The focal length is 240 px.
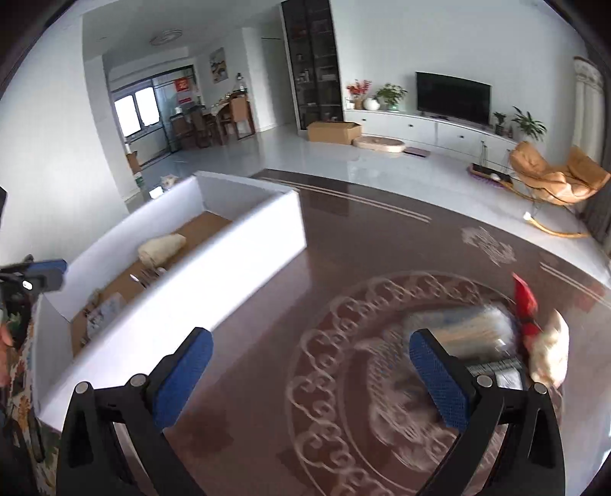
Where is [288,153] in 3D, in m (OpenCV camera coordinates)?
(-0.256, -1.319, 2.632)

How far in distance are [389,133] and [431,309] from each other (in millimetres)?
2822

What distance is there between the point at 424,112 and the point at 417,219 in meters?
2.677

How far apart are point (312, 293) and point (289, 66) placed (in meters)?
3.696

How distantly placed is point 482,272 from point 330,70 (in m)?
3.284

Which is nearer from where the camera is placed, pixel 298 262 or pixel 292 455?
pixel 292 455

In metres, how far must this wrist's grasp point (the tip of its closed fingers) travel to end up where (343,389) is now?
0.128

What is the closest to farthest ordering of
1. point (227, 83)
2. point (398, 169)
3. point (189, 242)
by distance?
1. point (189, 242)
2. point (398, 169)
3. point (227, 83)

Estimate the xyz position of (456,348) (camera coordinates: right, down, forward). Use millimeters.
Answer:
(159, 93, 206)

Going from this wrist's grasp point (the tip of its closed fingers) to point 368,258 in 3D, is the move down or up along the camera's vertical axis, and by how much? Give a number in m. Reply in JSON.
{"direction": "up", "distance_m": 0.043}

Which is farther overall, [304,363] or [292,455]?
[304,363]

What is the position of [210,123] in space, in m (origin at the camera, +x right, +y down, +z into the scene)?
(-1.866, -2.608, 3.567)

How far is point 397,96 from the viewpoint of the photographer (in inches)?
84.55

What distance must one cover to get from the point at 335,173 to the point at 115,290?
1.951 metres

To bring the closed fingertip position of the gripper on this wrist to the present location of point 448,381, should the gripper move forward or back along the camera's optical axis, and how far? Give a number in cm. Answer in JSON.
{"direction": "back", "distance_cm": 6.2}

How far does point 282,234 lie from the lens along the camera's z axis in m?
0.333

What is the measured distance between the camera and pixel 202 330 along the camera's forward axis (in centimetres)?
10.1

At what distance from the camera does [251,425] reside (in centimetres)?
19.0

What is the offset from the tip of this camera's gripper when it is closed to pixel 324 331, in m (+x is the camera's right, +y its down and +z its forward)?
(0.017, 0.044, 0.137)

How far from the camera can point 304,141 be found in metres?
2.958

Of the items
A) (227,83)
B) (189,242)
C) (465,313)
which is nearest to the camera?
(465,313)

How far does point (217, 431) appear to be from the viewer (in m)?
0.184

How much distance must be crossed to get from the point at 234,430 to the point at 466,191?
2057 millimetres

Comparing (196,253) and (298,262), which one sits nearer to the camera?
(196,253)

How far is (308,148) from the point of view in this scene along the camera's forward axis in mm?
2677

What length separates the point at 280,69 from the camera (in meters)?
3.306

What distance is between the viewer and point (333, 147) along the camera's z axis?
100.86 inches
